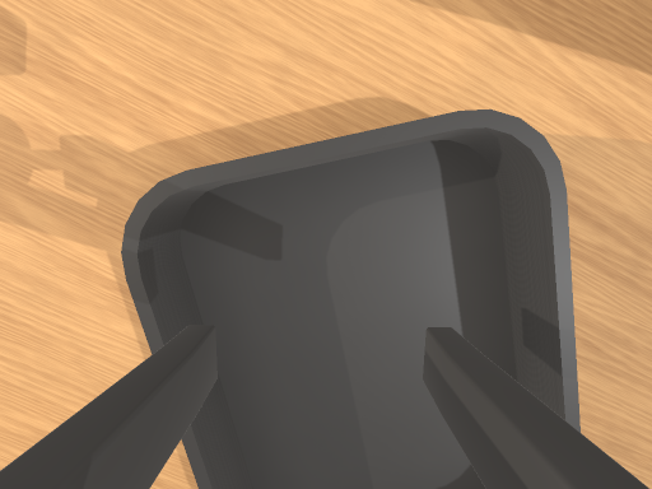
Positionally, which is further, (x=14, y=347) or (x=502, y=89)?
(x=14, y=347)

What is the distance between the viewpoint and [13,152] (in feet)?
0.60

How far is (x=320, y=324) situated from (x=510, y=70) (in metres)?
0.18

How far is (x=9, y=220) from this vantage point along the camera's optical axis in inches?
7.56

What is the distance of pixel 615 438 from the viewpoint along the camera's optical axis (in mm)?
221

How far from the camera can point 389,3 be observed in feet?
0.55

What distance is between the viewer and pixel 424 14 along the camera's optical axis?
0.556 feet

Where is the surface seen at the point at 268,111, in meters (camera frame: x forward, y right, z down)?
(0.179, -0.032, -0.075)

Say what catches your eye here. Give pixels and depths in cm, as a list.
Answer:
- tray (358, 296): 19.8 cm

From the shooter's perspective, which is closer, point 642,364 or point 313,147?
point 313,147

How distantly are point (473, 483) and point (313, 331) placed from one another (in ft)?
0.53

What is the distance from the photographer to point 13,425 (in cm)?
22.1

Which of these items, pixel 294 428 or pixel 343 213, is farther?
pixel 294 428

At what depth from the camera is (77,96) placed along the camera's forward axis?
178 mm

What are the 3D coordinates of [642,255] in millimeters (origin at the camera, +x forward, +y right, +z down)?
(195, 193, 7)

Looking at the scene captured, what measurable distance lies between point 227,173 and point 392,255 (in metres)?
0.10

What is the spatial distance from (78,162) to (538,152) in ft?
0.79

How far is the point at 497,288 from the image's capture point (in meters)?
0.20
